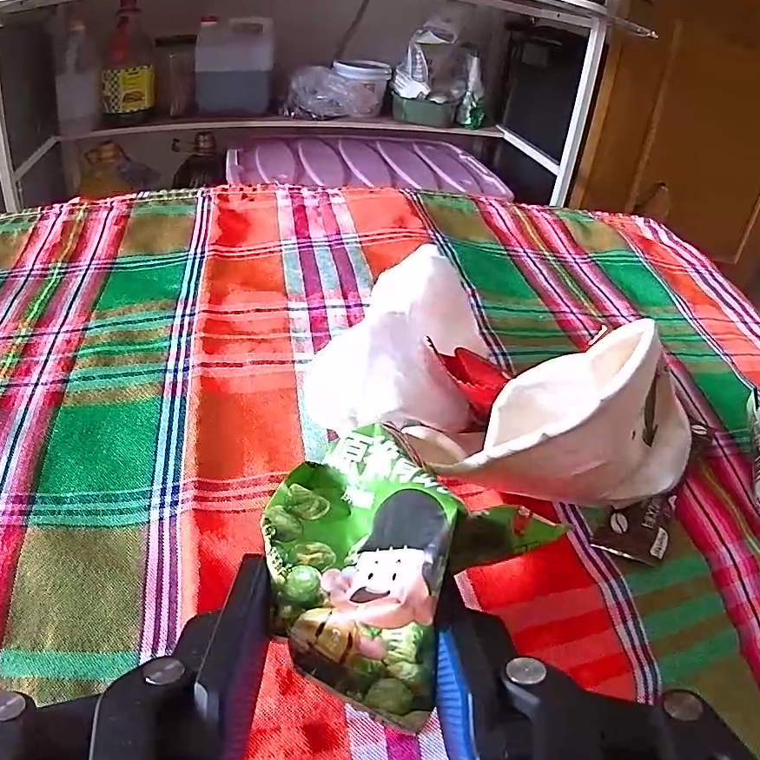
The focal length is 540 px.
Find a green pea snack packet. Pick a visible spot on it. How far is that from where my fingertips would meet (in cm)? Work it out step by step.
Where the fingertips would meet: pixel (346, 569), depth ≈ 13.1 cm
Green pea snack packet: pixel (365, 534), depth ≈ 10.6 cm
Forward = object depth − fingertip depth = 10.6 − 13.1 = -2.5 cm
Right of the fingertips ≈ 0.4 cm
Down from the fingertips ≈ -1.4 cm
Distance = √(forward² + right² + down²) = √((-2.5)² + 0.4² + (-1.4)²) = 2.9 cm
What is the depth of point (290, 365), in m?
0.210
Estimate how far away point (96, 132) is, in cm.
88.0
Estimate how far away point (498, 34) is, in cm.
98.7
